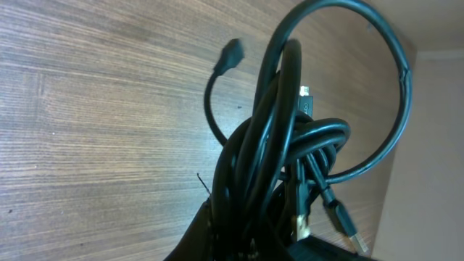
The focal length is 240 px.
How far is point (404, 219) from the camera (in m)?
0.746
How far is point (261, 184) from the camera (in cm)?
8.2
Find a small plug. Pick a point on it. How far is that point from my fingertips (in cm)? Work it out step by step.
Where the fingertips would meet: pixel (230, 214), depth ≈ 9.5 cm
Small plug: pixel (230, 57), depth ≈ 31.0 cm
Forward = object depth - fingertip depth = 31.0 - 9.5 = 21.5 cm
Right of the fingertips ≈ -0.1 cm
Down from the fingertips ≈ -13.1 cm
Distance = sqrt(forward^2 + right^2 + down^2) = sqrt(21.5^2 + (-0.1)^2 + (-13.1)^2) = 25.2 cm
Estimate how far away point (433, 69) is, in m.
0.718
